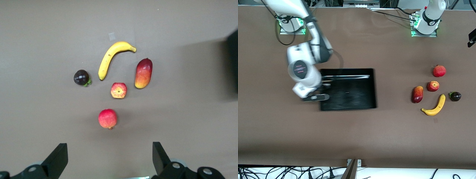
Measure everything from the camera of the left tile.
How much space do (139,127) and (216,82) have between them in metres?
0.380

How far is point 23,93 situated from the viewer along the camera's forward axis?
623 mm

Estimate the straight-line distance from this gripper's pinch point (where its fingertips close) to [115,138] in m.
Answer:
0.505

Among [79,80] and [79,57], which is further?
[79,57]

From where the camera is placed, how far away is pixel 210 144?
0.649 metres

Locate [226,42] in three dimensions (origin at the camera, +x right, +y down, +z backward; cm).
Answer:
(44.1, -20.1, -59.3)

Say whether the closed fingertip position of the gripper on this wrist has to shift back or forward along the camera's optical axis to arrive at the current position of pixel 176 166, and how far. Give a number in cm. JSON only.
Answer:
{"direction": "back", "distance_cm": 6.3}

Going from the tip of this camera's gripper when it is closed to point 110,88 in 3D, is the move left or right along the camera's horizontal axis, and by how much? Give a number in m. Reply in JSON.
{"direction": "left", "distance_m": 0.034}

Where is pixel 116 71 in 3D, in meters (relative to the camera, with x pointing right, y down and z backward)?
(-0.017, -0.082, -0.611)

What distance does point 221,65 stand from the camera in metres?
0.604

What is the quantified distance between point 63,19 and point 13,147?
613mm

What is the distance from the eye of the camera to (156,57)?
603 millimetres

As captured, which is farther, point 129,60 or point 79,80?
point 129,60

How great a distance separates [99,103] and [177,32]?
1.449ft

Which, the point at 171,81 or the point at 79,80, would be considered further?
the point at 171,81

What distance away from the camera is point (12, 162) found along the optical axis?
663 mm

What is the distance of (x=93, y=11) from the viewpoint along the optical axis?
1.903ft

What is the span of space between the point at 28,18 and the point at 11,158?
0.627m

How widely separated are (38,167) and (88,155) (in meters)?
0.608

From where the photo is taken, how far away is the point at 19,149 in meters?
0.655

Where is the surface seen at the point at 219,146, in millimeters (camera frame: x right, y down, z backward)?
(454, 252, -650)

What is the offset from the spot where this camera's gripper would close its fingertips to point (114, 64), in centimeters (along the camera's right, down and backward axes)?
(-1.6, -17.6, -44.3)

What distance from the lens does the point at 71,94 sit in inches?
24.51

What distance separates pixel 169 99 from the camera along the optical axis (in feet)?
2.043

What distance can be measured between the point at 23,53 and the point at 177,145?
78.3 centimetres
